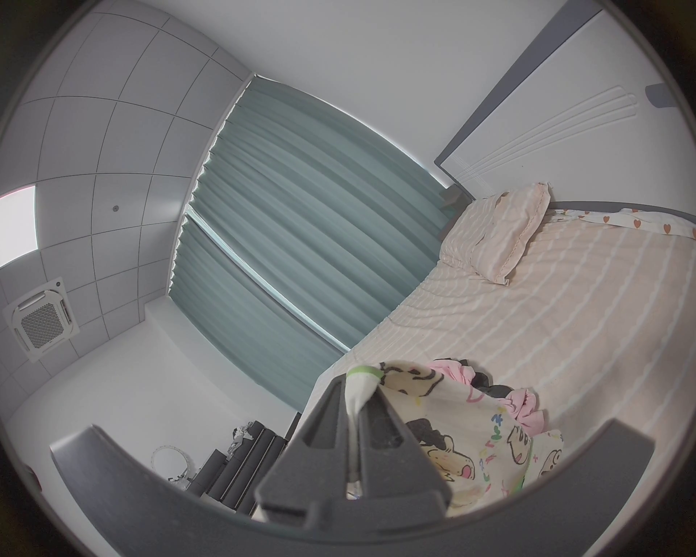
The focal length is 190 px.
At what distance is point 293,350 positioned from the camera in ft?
6.787

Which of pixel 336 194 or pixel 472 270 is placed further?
pixel 336 194

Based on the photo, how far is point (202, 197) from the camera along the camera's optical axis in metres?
1.715

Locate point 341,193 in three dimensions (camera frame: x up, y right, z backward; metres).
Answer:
(0.713, -0.052, -1.483)

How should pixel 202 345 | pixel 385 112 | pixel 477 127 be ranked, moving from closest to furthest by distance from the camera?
pixel 477 127 → pixel 385 112 → pixel 202 345

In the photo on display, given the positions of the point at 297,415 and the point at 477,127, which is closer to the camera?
the point at 477,127

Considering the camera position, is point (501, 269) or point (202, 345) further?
point (202, 345)

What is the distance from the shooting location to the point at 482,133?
1.569ft

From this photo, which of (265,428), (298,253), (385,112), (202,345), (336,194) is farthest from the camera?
(202,345)

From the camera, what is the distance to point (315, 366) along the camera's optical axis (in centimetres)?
208.1

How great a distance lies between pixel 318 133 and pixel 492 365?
1.857 m

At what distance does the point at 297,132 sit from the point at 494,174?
1554mm

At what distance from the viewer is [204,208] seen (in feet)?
5.750

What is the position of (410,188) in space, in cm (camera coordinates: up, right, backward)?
(73.4, 51.4, -138.6)

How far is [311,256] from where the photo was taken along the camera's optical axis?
5.547 feet

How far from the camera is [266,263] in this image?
1794mm

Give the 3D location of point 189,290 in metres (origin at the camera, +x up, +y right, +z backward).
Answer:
(-0.165, -2.255, -2.170)

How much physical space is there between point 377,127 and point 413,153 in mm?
338

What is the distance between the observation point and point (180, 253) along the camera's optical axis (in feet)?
6.654

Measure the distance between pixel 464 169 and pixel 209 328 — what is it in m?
3.256

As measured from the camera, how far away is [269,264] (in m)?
1.789

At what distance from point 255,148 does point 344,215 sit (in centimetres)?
111.2

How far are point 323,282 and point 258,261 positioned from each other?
722 mm
